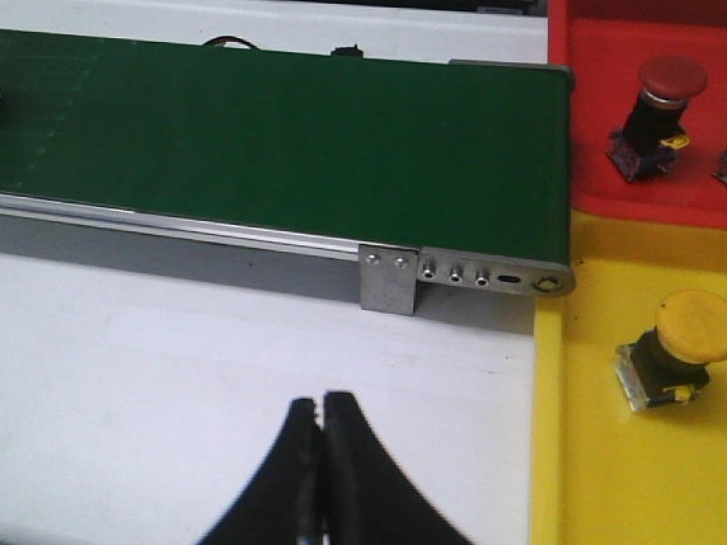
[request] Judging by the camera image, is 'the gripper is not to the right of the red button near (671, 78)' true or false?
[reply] True.
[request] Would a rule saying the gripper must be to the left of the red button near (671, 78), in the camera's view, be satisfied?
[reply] Yes.
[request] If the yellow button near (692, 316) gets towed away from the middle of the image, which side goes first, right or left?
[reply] Right.
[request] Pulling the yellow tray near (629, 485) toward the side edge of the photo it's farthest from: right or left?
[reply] Left.
